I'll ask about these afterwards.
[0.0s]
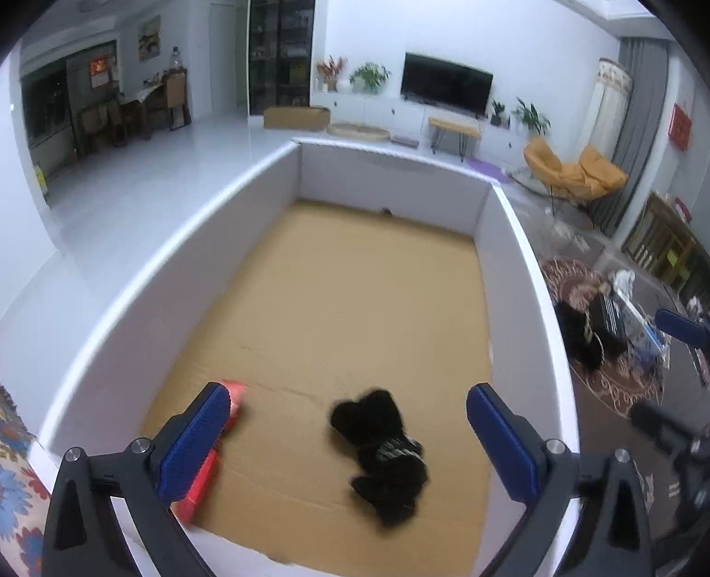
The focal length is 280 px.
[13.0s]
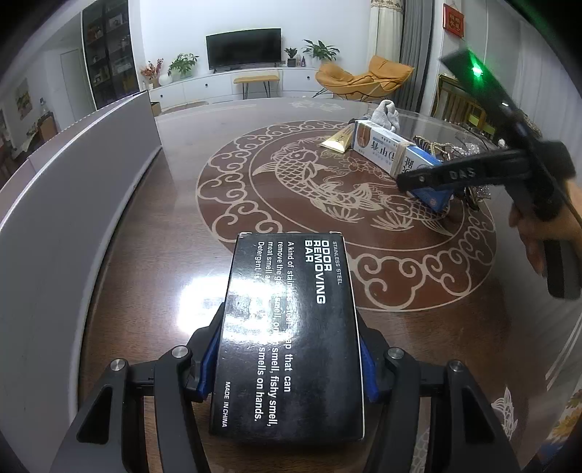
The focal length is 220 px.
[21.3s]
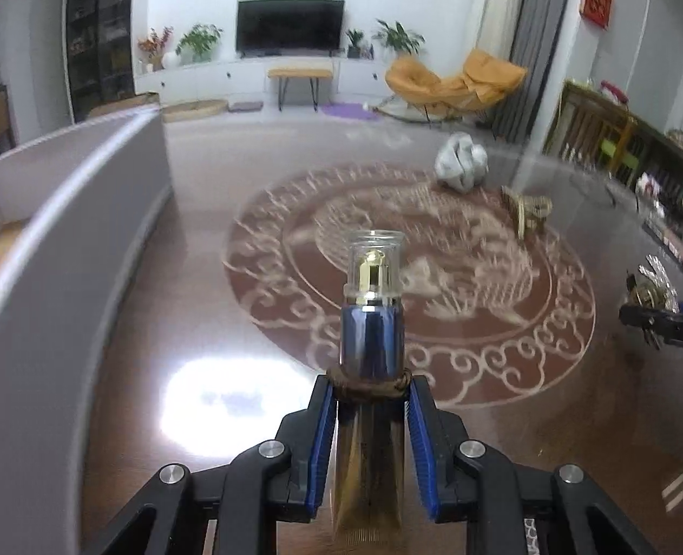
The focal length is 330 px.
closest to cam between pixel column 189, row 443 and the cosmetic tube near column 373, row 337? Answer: That would be the cosmetic tube near column 373, row 337.
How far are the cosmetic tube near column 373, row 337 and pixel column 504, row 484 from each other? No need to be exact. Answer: Close to 66mm.
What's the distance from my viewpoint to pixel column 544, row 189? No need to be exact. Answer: It's about 465mm away.
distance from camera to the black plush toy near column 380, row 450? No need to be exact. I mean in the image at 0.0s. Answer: The black plush toy near column 380, row 450 sits about 164mm away.
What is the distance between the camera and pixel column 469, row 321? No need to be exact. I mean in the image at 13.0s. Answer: It's about 118mm away.
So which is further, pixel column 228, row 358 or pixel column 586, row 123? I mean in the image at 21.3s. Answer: Pixel column 586, row 123 is the farther one.
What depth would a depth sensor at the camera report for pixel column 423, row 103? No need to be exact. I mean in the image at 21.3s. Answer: Pixel column 423, row 103 sits about 1758mm away.
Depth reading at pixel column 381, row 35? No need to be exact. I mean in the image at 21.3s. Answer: Maybe 2256mm.
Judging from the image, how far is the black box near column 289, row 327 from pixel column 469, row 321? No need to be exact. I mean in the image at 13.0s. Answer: My estimate is 139mm.
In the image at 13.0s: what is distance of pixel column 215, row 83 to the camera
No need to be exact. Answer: The depth is 2069mm.
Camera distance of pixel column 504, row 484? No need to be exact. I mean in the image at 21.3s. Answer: 58mm, roughly.
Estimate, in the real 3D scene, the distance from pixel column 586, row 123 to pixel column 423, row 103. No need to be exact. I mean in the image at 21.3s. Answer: Looks like 1157mm.
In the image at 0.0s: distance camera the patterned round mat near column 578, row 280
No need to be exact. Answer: About 392mm from the camera.
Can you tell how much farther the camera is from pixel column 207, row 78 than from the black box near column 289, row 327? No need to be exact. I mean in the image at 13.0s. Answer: 1918mm.
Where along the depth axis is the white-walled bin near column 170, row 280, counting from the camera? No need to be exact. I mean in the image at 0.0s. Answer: 183mm, roughly.
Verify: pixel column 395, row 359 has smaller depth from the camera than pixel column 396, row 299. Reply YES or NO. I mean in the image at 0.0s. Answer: YES
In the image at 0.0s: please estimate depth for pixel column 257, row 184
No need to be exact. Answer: It's roughly 287mm from the lens.
